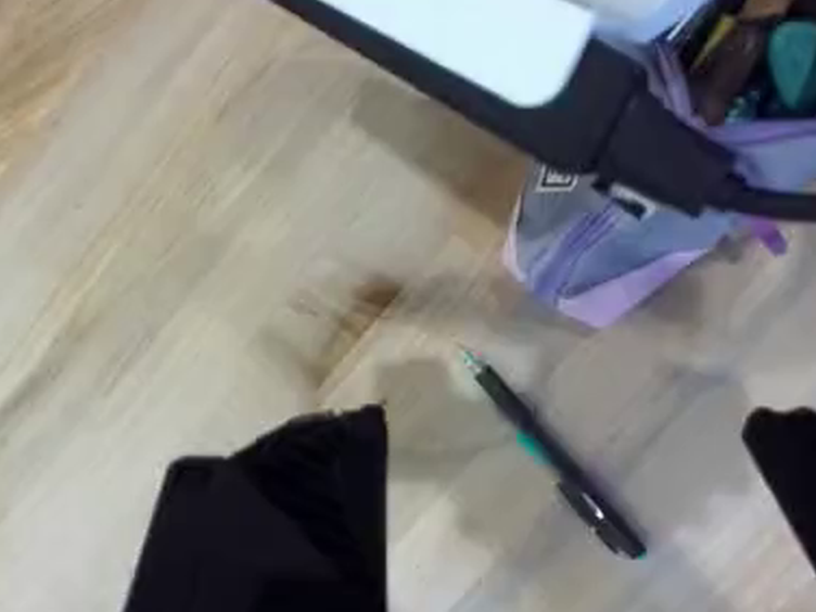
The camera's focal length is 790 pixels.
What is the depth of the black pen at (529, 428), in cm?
41.4
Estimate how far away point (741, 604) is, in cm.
41.6
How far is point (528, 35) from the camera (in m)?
0.197
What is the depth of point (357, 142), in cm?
44.2
